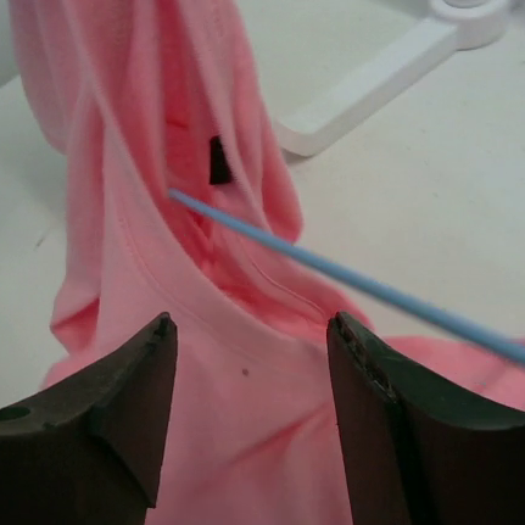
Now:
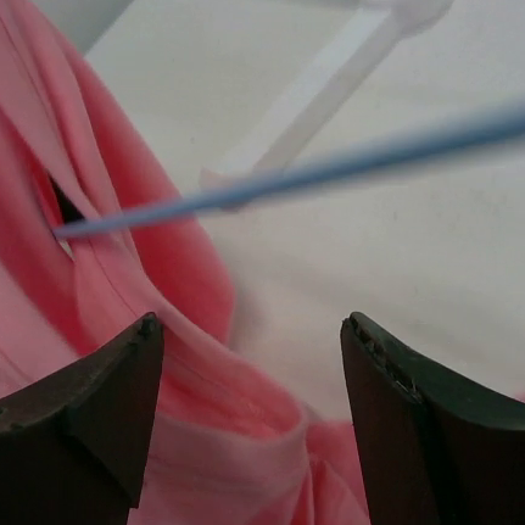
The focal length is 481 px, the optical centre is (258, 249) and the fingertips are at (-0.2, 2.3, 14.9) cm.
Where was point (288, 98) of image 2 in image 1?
[357, 77]
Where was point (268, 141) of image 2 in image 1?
[336, 110]
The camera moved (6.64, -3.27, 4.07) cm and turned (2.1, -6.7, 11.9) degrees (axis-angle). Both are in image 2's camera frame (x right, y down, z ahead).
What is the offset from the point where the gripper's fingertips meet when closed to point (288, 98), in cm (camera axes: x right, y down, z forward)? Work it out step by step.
In image 1: (357, 77)
Lens distortion: small
Without the rotation = (357, 77) rotated by (-2.1, 6.7, -11.9) degrees = (378, 70)
Parallax in x = 378 - 288 = 90 px
Pixels from centre = 378 - 258 = 120 px
Depth = (focal length · move right - pixels from centre · move ahead) / parallax = (481 · 6.64 - 120 · 4.07) / 90 = (3193.84 - 488.4) / 90 = 2705.44 / 90 = 30.1 cm
Right of the camera = (x - centre x) · depth / focal length = (288 - 258) · 30.1 / 481 = 1.9 cm
Down from the camera = (y - centre y) · depth / focal length = (98 - 249) · 30.1 / 481 = -9.4 cm
Offset = (right, down, depth) - fingertips = (1.9, -9.4, 30.1) - (-0.2, 2.3, 14.9) = (2.1, -11.7, 15.2) cm
If I closed now, would that point be between the fingertips? no
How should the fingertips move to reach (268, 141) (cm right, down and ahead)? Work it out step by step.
In image 1: (336, 110)
Lens distortion: small
Without the rotation = (336, 110) rotated by (-2.1, 6.7, -11.9) degrees = (364, 107)
Parallax in x = 364 - 268 = 96 px
Pixels from centre = 364 - 258 = 106 px
Depth = (focal length · move right - pixels from centre · move ahead) / parallax = (481 · 6.64 - 106 · 4.07) / 96 = (3193.84 - 431.42) / 96 = 2762.42 / 96 = 28.8 cm
Right of the camera = (x - centre x) · depth / focal length = (268 - 258) · 28.8 / 481 = 0.6 cm
Down from the camera = (y - centre y) · depth / focal length = (141 - 249) · 28.8 / 481 = -6.5 cm
Offset = (right, down, depth) - fingertips = (0.6, -6.5, 28.8) - (-0.2, 2.3, 14.9) = (0.8, -8.8, 13.9) cm
If I closed now, would that point be between the fingertips? no
